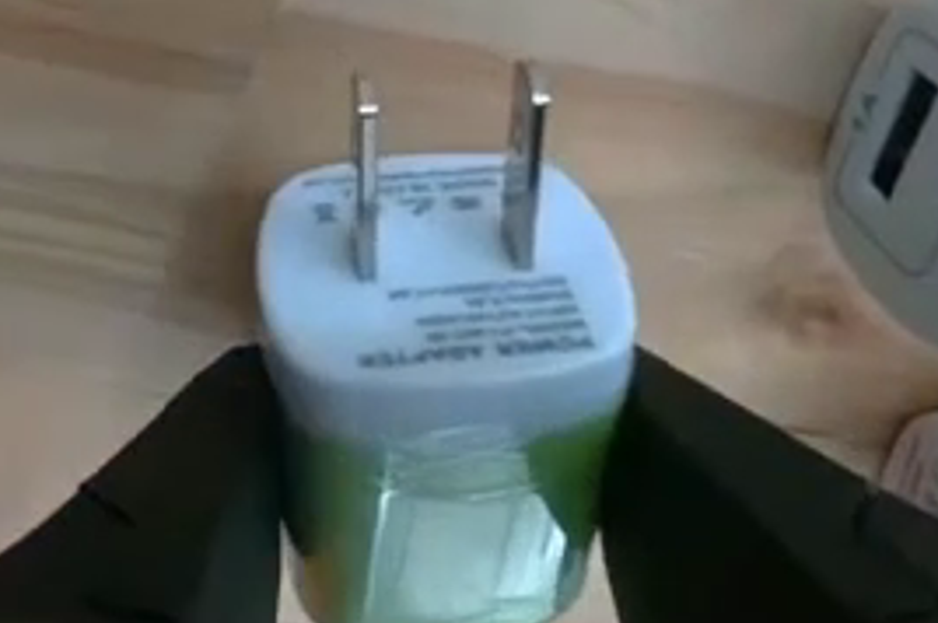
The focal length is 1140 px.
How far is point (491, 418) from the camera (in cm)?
8.3
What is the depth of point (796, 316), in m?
0.124
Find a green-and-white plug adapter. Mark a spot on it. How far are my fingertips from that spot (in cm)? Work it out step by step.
Where the fingertips would meet: pixel (448, 388), depth ≈ 11.0 cm
Green-and-white plug adapter: pixel (446, 295), depth ≈ 8.7 cm
Ahead = object depth − fingertip depth = 8.7 − 11.0 = -2.3 cm
Right of the fingertips ≈ -0.2 cm
Down from the fingertips ≈ -1.1 cm
Straight-line distance = √(ahead² + right² + down²) = √((-2.3)² + (-0.2)² + (-1.1)²) = 2.6 cm
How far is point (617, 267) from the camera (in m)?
0.089
